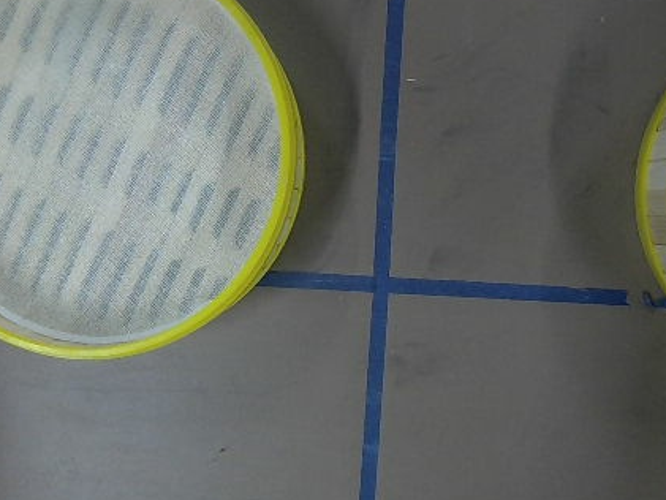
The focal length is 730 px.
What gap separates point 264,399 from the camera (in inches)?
18.01

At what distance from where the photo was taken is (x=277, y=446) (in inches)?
18.06

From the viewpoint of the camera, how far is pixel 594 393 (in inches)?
17.43

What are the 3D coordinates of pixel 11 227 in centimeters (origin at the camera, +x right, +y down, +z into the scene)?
(-18.1, -1.3, 43.7)

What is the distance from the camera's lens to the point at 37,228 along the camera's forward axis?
0.436 metres

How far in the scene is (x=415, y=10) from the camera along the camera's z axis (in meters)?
0.437

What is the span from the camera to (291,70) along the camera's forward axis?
44.4cm

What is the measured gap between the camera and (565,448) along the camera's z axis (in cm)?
44.6

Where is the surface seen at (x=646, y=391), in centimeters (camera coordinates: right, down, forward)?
(19.6, 8.9, 44.0)

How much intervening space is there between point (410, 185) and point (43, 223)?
21.2cm

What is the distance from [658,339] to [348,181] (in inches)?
8.53

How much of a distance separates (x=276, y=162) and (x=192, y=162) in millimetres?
48

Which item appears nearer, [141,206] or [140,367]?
[141,206]

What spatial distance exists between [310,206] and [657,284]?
0.220m

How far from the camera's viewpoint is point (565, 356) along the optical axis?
17.44 inches

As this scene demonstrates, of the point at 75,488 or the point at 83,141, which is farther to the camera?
the point at 75,488

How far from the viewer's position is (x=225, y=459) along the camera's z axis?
46.1 centimetres

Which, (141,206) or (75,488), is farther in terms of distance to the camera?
(75,488)

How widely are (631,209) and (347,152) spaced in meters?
0.178

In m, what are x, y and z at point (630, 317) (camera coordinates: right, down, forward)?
(0.185, 0.042, 0.439)

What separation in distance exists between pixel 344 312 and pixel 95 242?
0.149 metres
